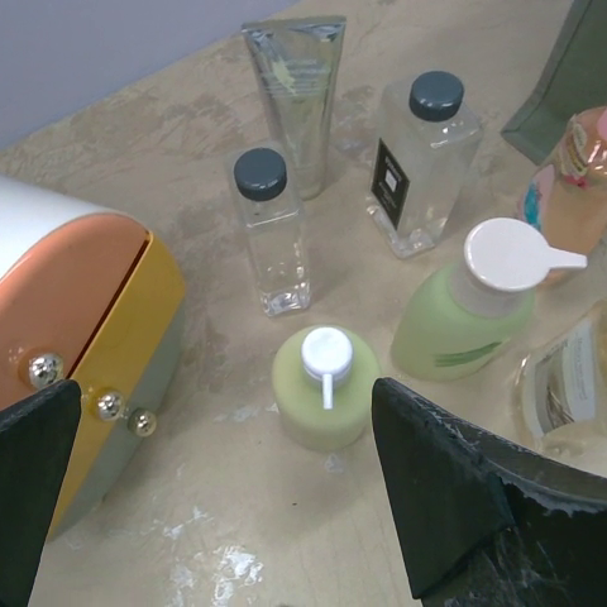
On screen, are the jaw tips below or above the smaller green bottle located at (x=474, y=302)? below
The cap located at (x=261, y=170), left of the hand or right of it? right
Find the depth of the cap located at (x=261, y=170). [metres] 0.329 m
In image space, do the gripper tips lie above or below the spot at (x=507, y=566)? above
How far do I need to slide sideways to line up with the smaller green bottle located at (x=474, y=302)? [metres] 0.147 m to the right
